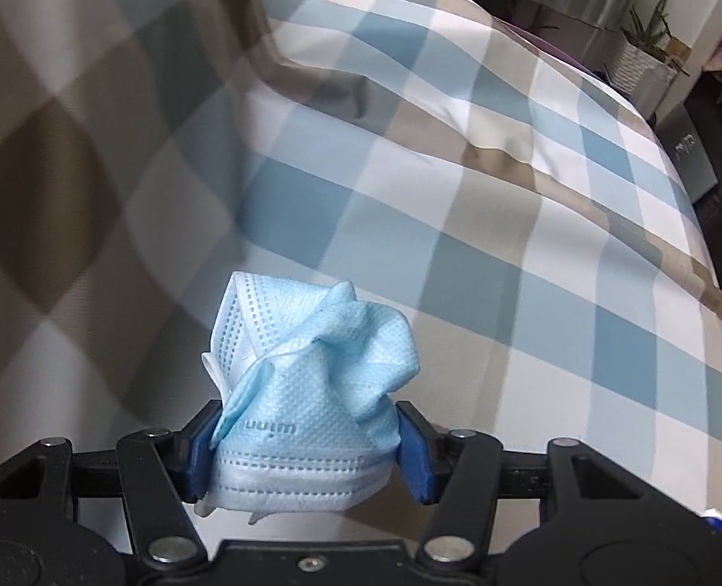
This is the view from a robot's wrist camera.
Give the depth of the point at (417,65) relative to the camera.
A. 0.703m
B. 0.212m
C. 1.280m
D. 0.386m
D
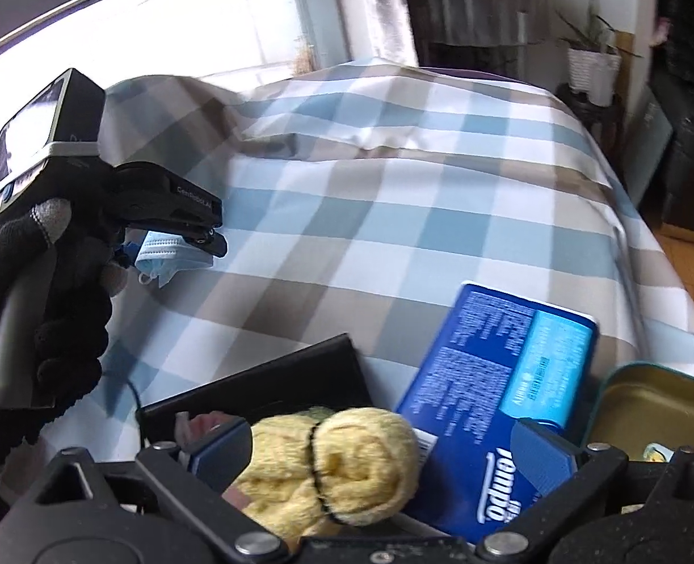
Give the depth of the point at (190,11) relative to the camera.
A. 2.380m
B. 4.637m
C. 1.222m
A
